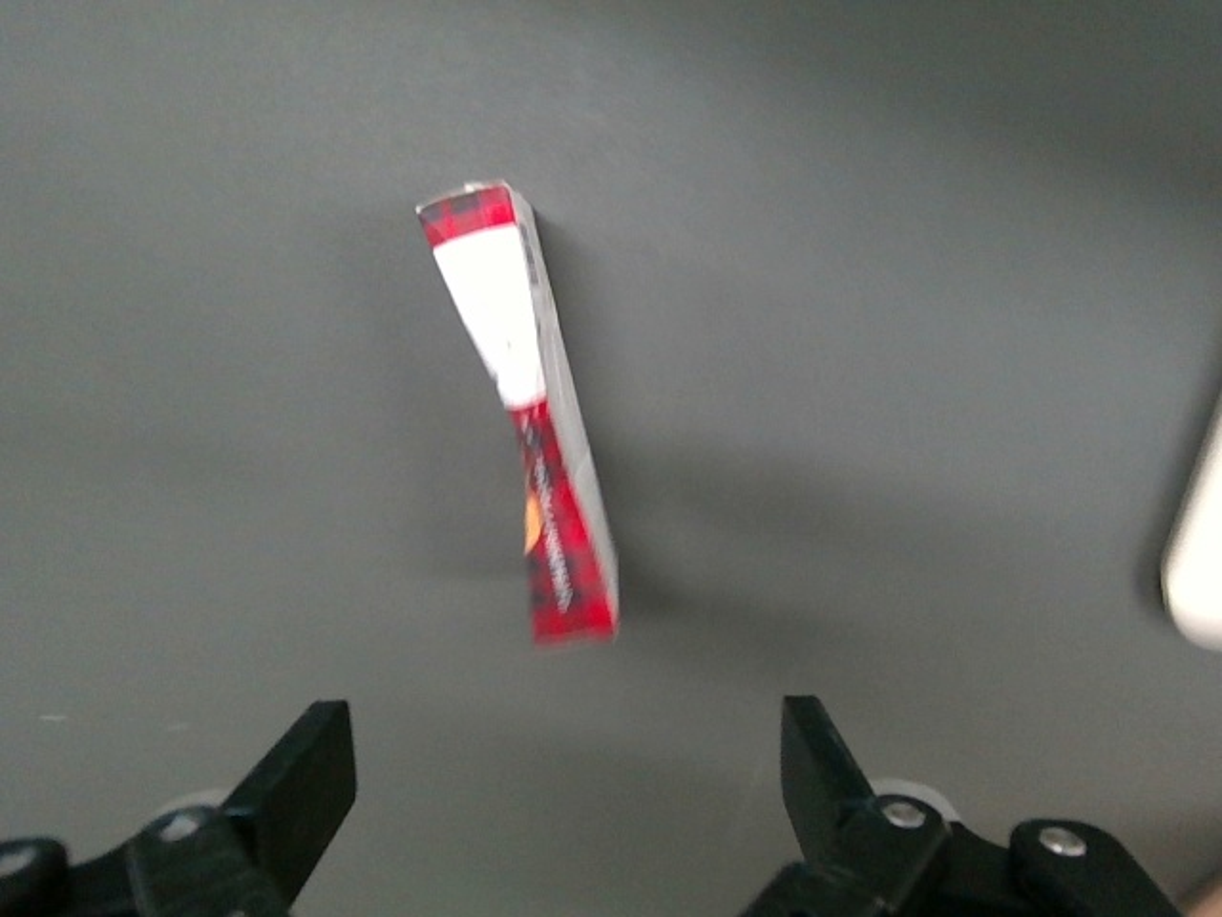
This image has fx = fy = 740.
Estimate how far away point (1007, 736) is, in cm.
47.5
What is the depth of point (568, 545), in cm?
34.6
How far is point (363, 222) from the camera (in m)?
0.41
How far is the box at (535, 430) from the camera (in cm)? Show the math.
Real size ≈ 21.4 cm
Opposite edges: (467, 184), (592, 637)
Size in pixels = sqrt((592 - 467)^2 + (637 - 184)^2) = 470 px
Distance = focal length * real size / size in pixels = 740 * 21.4 / 470 = 33.7 cm
